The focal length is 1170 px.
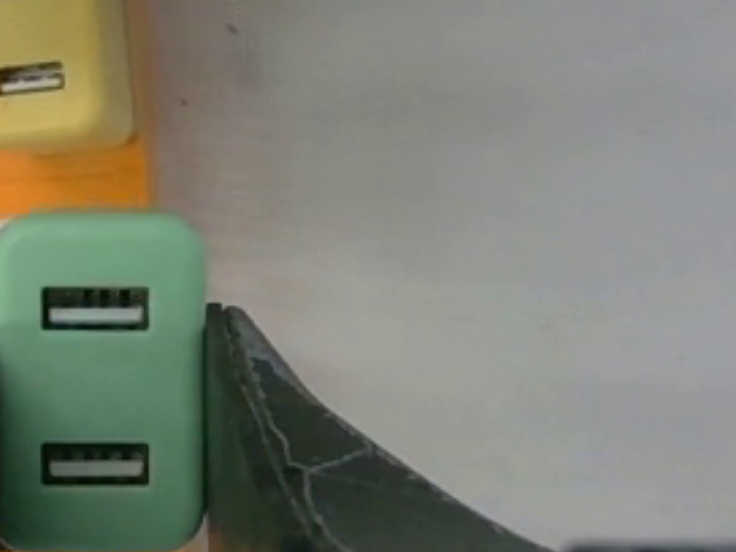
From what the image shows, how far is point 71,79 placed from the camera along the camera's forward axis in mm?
194

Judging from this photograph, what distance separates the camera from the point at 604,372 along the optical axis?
0.940ft

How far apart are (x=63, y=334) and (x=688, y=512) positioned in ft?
0.646

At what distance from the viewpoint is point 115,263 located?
13.2cm

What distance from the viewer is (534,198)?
0.925ft

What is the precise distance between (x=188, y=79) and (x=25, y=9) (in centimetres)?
8.0

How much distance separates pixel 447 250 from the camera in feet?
0.921

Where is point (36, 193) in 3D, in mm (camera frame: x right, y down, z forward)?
(-70, -17, 239)

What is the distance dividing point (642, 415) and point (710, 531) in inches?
1.19

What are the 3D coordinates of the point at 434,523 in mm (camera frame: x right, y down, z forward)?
(4, 17, 84)

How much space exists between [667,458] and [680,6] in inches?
4.04

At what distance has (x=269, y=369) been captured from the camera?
4.74 inches

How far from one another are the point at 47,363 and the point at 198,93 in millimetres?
151

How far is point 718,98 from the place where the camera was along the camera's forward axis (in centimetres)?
28.5

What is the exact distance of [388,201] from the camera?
0.913 ft

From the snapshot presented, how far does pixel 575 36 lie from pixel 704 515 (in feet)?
0.370

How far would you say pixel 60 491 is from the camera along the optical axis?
0.132 m

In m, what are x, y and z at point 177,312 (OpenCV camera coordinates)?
(-0.022, 0.004, 0.134)
